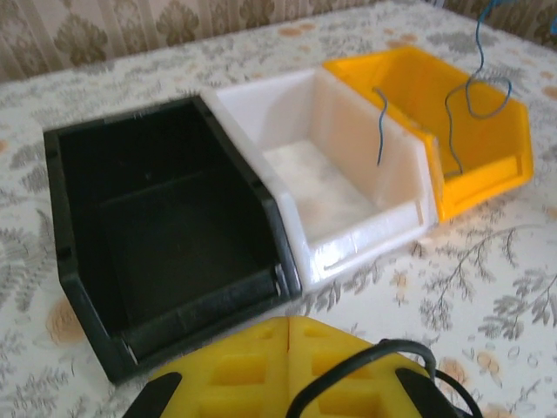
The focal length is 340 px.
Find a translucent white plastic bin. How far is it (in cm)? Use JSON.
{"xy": [302, 128], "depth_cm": 35.7}
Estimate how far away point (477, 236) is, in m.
0.291
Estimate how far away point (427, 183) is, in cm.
25.2
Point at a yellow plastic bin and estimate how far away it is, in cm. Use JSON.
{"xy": [492, 147], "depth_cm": 32.1}
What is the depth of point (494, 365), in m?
0.219
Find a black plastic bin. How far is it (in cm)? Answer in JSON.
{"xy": [172, 250], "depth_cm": 26.8}
